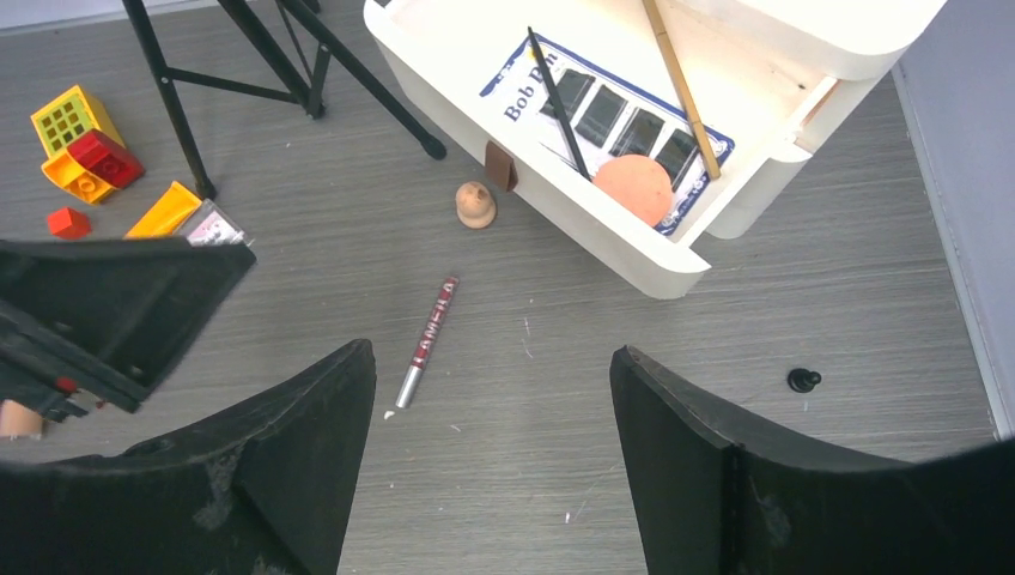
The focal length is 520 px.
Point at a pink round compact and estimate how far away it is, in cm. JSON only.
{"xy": [632, 179], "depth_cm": 33.1}
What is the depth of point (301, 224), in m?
0.545
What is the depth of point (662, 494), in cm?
10.4
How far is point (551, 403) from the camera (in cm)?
46.8
